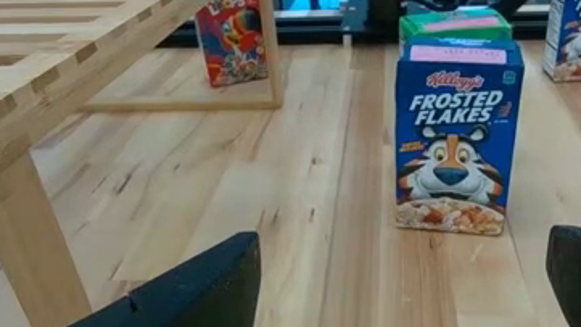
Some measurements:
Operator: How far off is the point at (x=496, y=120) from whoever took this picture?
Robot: The point at (x=496, y=120) lies at roughly 310 mm from the camera.
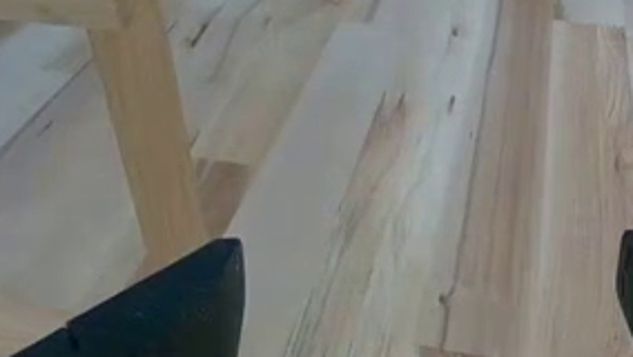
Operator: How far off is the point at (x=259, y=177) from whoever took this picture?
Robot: The point at (x=259, y=177) lies at roughly 350 mm from the camera.
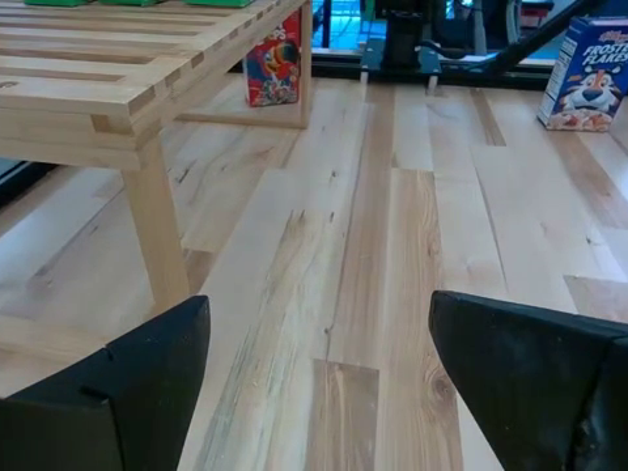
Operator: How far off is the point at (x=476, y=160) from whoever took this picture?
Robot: The point at (x=476, y=160) lies at roughly 496 mm from the camera.
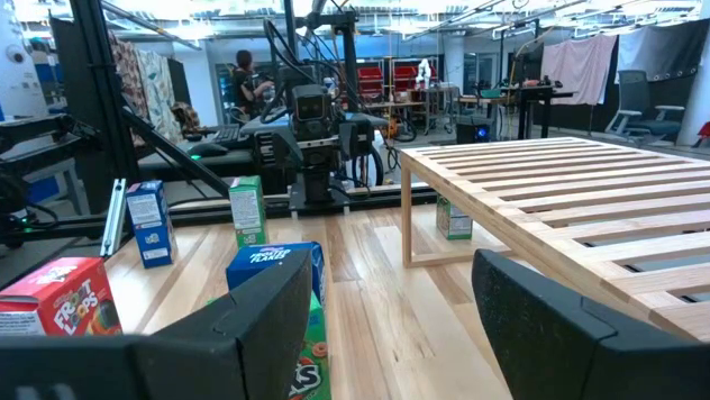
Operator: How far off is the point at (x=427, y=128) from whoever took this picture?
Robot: The point at (x=427, y=128) lies at roughly 4467 mm from the camera.
